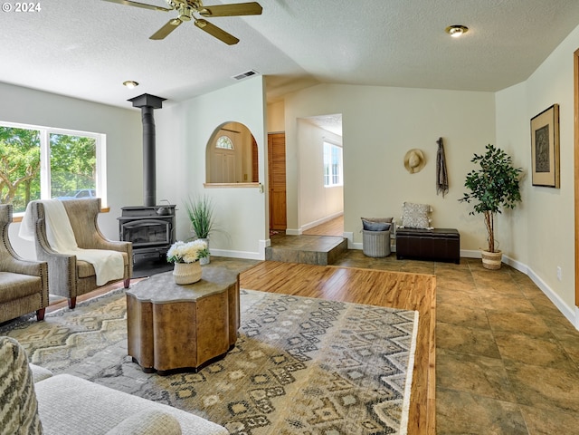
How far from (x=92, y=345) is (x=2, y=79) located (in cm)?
371

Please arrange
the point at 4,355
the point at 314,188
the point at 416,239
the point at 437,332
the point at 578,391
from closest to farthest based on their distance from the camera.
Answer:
the point at 4,355 → the point at 578,391 → the point at 437,332 → the point at 416,239 → the point at 314,188

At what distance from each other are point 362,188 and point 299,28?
3053mm

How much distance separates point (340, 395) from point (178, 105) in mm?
5671

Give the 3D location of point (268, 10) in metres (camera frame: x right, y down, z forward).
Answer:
(-0.21, -2.02, 3.32)

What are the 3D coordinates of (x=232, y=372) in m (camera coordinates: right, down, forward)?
(-0.37, 1.01, 2.20)

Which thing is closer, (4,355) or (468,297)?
(4,355)

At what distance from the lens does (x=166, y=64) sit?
174 inches

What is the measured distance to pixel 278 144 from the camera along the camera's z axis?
7.19 meters

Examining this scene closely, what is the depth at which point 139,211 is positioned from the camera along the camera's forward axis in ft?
16.9

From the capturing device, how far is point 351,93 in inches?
235

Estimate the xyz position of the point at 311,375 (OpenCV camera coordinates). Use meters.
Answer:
(0.14, 1.00, 2.16)

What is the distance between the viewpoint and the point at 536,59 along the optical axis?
11.9ft

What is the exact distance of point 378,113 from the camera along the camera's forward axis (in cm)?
580

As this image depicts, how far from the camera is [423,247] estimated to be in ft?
17.0

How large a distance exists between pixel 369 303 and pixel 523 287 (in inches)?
75.7

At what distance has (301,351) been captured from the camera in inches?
97.6

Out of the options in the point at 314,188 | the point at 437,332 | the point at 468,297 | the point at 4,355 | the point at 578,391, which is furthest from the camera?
the point at 314,188

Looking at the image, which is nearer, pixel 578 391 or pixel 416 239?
pixel 578 391

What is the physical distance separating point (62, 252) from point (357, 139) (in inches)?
183

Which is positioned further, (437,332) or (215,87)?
(215,87)

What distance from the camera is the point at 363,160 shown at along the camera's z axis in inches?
235

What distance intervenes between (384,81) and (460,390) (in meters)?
4.60
